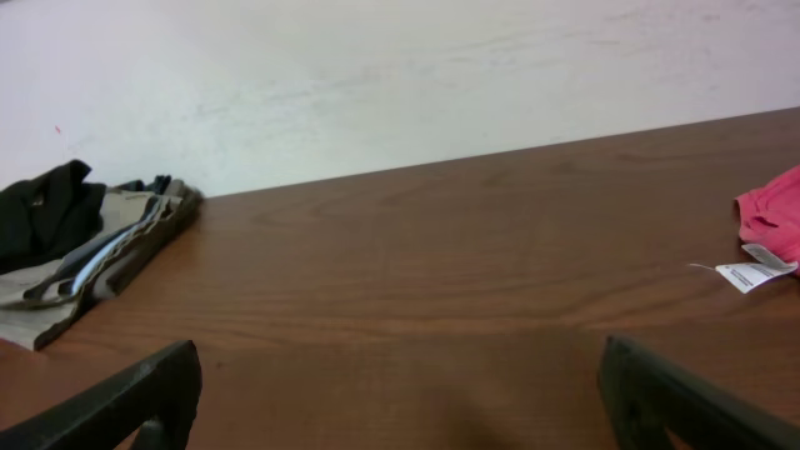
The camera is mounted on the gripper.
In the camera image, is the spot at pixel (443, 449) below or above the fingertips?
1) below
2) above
1

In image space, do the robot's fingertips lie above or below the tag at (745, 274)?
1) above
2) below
2

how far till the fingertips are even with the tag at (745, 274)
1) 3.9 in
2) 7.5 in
2

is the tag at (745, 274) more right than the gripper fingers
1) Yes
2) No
1

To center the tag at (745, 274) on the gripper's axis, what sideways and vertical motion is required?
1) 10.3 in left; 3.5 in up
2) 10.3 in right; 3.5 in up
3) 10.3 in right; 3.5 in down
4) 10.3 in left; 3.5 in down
3

